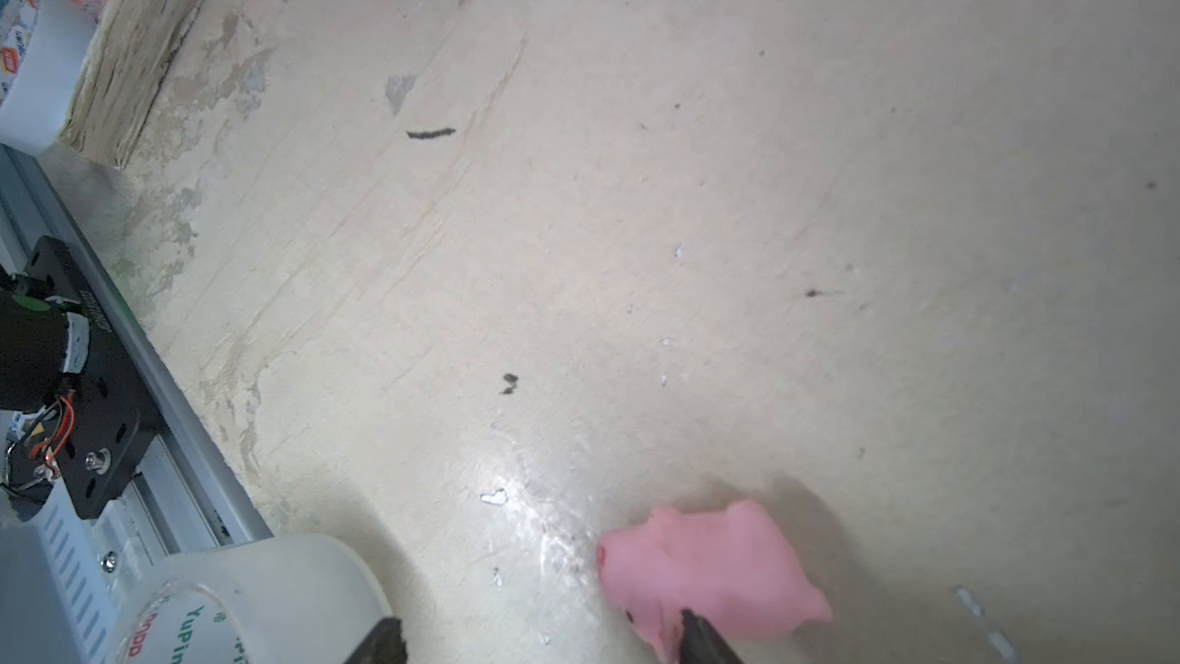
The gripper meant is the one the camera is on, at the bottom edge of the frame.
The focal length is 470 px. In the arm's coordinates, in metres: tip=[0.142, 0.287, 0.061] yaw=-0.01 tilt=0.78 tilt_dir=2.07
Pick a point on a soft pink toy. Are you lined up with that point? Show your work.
Soft pink toy: pixel (761, 595)
Going straight down, the gripper lands at: (610, 596)
Offset right in the picture ≈ 0.041 m
Offset up in the picture ≈ 0.007 m
Picture right, in the arm's axes = (cos(yaw), sin(yaw)) = (cos(-0.01), sin(-0.01)) = (1.000, -0.010)
Picture up, in the arm's axes = (-sin(yaw), cos(yaw)) = (0.010, 1.000)
Move = offset right × picture right + offset up × picture up = 0.041 × (1.000, -0.010) + 0.007 × (0.010, 1.000) = (0.041, 0.007) m
Target = tip + move = (0.142, 0.287) + (0.041, 0.007) = (0.183, 0.294) m
Length of the move = √(0.041² + 0.007²) = 0.042 m
Lined up (within 0.02 m)? 0.042 ≥ 0.02, so no
